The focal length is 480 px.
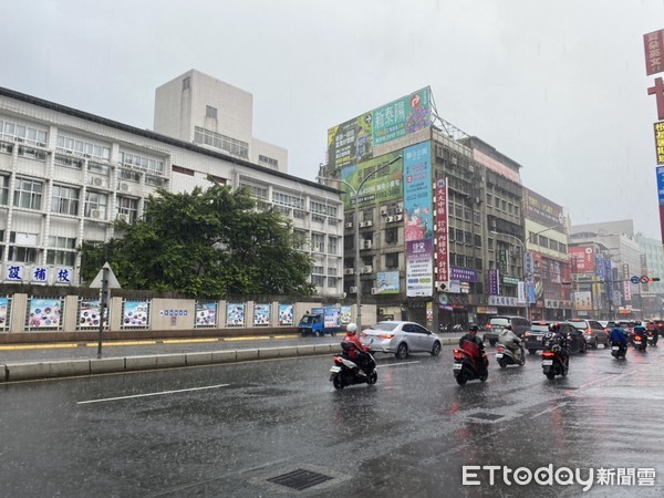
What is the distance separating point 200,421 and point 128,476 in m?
2.44

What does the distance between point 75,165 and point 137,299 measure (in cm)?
1478

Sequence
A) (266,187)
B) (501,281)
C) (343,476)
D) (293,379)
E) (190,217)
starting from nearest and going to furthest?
(343,476) → (293,379) → (190,217) → (266,187) → (501,281)

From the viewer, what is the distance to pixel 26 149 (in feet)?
109

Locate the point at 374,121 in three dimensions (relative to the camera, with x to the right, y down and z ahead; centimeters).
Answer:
(530, -1589, 5975)

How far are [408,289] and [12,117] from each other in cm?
3787

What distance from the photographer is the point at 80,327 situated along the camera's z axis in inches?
995

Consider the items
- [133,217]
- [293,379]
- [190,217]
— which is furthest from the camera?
[133,217]

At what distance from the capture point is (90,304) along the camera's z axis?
25812mm

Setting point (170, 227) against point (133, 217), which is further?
point (133, 217)

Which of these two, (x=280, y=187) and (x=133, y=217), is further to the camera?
(x=280, y=187)

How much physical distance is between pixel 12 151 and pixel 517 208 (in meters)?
59.5

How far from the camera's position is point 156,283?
30.6 meters

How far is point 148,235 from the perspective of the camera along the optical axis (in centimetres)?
3088

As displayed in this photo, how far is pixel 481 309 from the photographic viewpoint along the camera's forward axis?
2210 inches

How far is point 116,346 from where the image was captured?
2189cm

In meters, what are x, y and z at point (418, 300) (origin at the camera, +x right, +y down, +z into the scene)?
(9.32, 5.52, 51.56)

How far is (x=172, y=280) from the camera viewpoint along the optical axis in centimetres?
3081

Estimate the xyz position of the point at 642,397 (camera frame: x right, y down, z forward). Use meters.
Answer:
(6.18, 2.96, 9.57)

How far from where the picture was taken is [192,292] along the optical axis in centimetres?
3012

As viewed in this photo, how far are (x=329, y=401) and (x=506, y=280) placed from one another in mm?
56920

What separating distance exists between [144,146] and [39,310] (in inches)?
774

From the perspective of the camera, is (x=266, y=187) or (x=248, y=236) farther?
(x=266, y=187)
